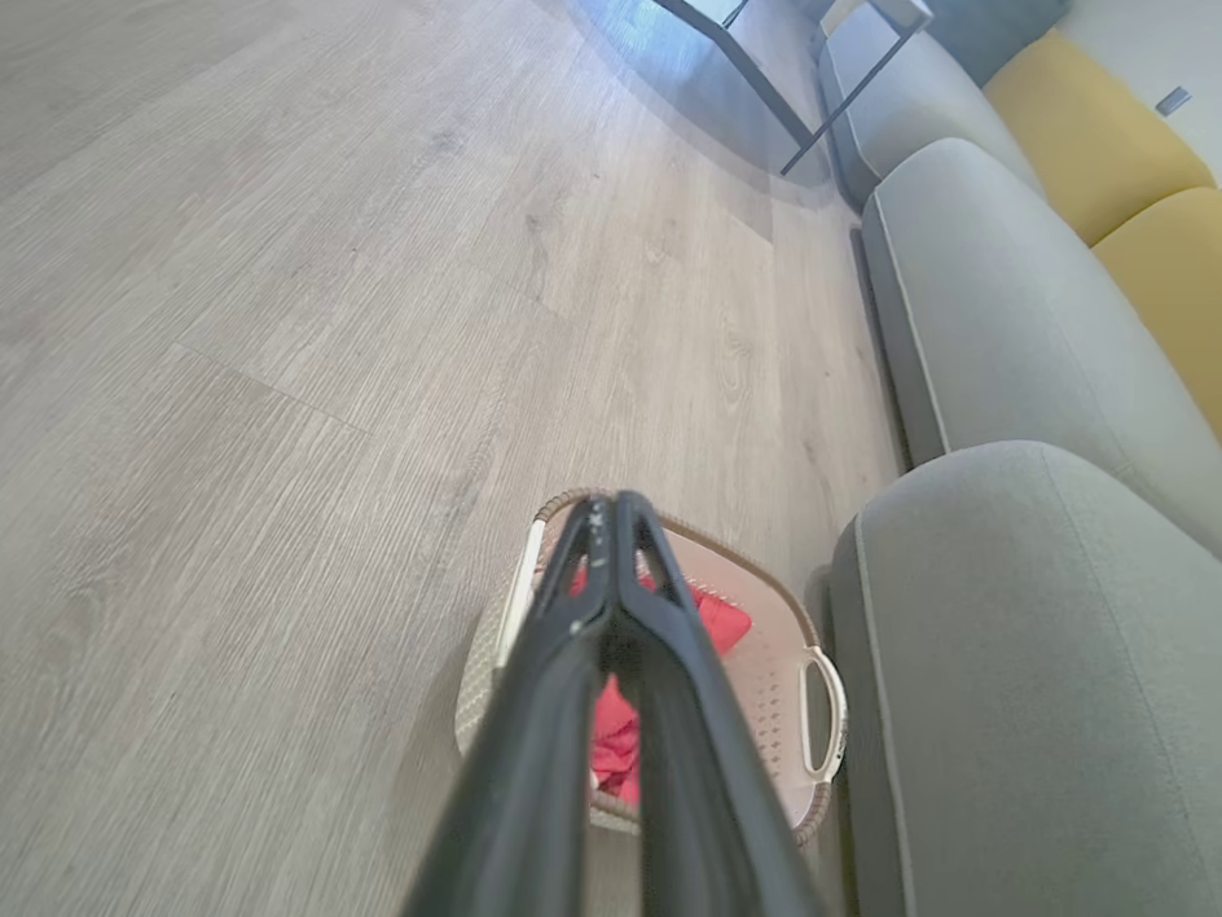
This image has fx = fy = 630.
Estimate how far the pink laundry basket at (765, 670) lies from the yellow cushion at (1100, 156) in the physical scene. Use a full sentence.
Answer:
The pink laundry basket at (765, 670) lies at a distance from the yellow cushion at (1100, 156) of about 2125 mm.
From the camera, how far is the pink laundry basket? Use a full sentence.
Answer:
Looking through the camera, the pink laundry basket is about 587 mm away.
